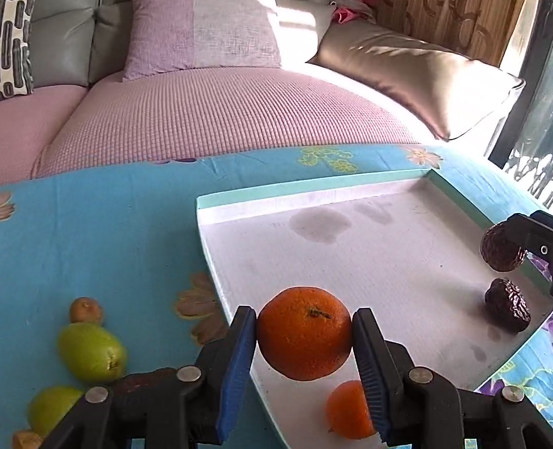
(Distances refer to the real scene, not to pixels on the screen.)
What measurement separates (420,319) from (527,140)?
1.30 metres

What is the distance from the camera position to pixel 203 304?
22.3 centimetres

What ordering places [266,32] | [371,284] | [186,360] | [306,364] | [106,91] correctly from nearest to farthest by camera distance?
[306,364]
[186,360]
[371,284]
[106,91]
[266,32]

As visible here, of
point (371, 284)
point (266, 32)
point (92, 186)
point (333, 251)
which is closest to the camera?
point (371, 284)

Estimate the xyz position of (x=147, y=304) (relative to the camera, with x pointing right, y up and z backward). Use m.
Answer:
(-0.096, -0.058, -0.215)

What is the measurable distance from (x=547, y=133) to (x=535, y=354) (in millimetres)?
1287

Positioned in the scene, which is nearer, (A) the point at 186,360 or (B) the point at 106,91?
(A) the point at 186,360

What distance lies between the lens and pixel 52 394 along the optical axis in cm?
12.4

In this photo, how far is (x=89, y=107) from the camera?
499 mm

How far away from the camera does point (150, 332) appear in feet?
0.65

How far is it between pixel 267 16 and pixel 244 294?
735 mm

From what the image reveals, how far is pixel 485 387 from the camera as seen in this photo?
177 mm

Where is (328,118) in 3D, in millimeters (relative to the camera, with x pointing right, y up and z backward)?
(87, 181, -513)

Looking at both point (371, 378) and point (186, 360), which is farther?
point (186, 360)

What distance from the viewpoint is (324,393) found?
0.18 m

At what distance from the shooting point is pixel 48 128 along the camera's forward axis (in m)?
0.48

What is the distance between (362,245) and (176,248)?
168 mm

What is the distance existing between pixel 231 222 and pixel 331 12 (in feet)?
3.23

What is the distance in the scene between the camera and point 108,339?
163mm

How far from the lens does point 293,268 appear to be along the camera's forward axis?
25.4 centimetres

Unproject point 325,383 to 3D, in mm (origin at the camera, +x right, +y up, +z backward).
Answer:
(30, -101, -182)

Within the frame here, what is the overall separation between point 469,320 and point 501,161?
1.04m

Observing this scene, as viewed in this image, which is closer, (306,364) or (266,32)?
(306,364)
